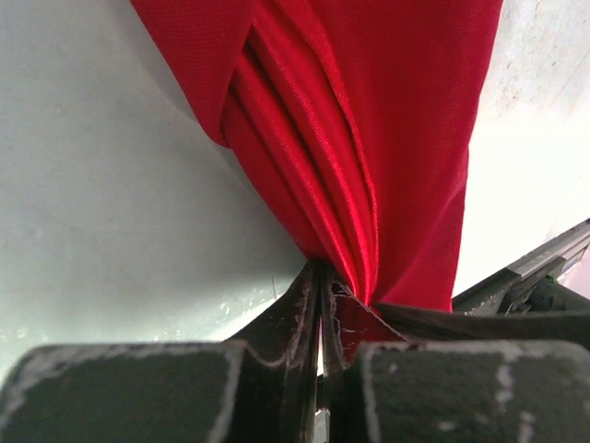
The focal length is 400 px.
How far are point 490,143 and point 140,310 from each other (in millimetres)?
192

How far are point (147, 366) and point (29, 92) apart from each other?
0.062 metres

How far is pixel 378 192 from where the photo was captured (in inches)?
5.32

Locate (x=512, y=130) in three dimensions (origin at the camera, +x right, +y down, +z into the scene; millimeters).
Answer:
(127, -53, 222)

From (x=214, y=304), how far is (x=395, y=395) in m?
0.102

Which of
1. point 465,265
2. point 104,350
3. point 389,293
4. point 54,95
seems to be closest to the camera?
point 104,350

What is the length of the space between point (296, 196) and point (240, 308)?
0.161 feet

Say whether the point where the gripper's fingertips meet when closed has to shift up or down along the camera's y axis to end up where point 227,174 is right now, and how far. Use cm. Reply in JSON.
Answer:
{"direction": "up", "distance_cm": 3.1}

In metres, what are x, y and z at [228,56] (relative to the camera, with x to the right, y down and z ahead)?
(-0.014, -0.035, 0.086)

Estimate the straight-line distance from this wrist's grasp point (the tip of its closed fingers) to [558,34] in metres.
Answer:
0.189

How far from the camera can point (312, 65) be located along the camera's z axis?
0.105 metres

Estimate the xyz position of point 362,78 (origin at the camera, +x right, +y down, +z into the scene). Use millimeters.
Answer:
(21, -43, 118)

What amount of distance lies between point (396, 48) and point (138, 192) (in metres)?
0.083

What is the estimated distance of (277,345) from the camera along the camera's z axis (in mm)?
74

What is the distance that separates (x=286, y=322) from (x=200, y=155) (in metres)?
0.046

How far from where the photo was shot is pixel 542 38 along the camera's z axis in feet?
0.638

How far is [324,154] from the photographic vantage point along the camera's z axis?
0.107m

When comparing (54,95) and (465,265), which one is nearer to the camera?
(54,95)

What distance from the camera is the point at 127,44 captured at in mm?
78

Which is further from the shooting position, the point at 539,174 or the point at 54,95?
the point at 539,174

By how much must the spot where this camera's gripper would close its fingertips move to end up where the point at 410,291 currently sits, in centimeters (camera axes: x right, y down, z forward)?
(4.1, 1.1, 1.7)

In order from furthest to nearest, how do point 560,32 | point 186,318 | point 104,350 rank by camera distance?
point 560,32, point 186,318, point 104,350

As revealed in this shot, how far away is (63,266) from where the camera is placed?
0.295 feet

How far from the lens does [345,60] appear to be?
11.3 cm

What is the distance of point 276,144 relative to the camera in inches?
3.94

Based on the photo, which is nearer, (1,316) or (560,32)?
(1,316)

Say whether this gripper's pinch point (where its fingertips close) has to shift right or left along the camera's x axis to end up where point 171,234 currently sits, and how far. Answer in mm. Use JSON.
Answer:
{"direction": "left", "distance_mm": 40}
